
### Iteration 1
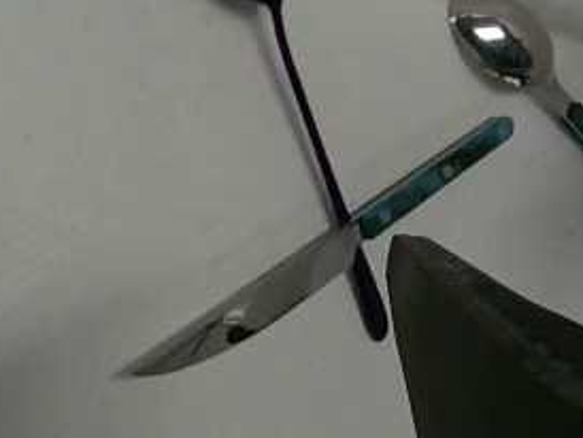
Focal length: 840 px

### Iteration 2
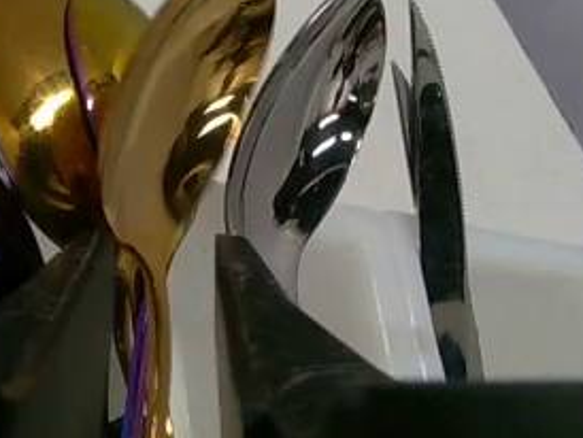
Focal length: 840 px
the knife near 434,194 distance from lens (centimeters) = 22.6
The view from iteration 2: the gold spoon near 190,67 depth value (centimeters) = 14.8
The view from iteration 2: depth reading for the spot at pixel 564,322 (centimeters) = 29.7
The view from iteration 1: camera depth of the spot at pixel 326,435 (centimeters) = 36.4
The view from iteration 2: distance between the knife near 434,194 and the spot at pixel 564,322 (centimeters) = 9.8
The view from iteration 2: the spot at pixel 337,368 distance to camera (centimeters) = 8.9
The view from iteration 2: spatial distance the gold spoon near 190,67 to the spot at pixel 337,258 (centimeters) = 7.8
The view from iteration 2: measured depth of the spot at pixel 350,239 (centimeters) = 21.2
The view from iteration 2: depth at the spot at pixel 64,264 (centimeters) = 12.2
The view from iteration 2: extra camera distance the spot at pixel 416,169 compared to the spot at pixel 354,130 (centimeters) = 5.3
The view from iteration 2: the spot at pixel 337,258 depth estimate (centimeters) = 21.1
